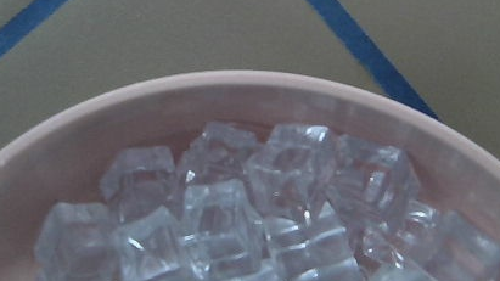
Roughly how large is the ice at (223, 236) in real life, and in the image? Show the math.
Real size ≈ 2.9 cm
Edge pixels: (214, 184), (231, 276)
Size in pixels = √((231 − 214)² + (276 − 184)²) = 94 px
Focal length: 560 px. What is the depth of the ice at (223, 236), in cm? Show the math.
Depth = focal length × real size / size in pixels = 560 × 2.9 / 94 = 17.3 cm
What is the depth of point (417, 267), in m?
0.169
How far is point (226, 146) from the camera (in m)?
0.187
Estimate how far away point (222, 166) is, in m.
0.185
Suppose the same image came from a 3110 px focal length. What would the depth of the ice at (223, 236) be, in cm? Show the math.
Depth = focal length × real size / size in pixels = 3110 × 2.9 / 94 = 95.9 cm
